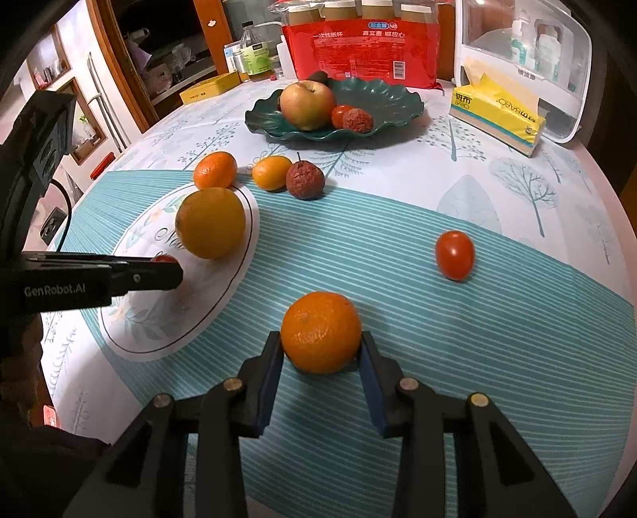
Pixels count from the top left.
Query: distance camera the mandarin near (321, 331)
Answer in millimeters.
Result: 101 mm, roughly.
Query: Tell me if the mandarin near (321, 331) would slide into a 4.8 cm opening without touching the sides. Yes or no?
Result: Yes
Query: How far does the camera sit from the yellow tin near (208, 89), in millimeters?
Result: Its depth is about 486 mm.
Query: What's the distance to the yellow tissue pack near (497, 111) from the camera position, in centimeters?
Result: Roughly 19.7 cm.
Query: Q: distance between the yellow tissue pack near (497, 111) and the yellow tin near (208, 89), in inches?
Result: Roughly 27.1 in.
